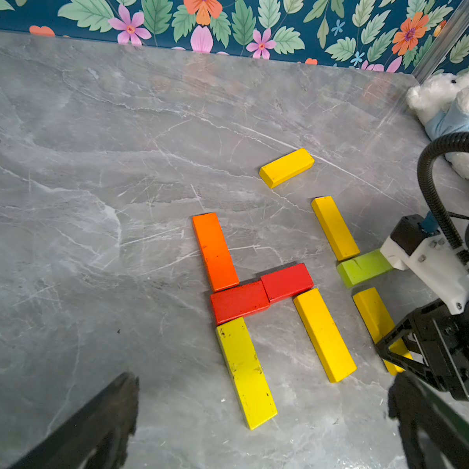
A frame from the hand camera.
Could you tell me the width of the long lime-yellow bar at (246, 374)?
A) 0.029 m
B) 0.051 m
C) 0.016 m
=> A
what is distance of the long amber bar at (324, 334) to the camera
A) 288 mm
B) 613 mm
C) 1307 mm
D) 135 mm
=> A
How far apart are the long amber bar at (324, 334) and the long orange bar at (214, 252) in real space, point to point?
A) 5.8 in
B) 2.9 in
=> A
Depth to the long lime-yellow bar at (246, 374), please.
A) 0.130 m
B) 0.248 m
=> B
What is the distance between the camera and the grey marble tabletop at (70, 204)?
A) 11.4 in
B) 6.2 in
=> A
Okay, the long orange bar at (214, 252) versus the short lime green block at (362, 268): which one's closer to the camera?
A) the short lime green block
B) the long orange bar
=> B
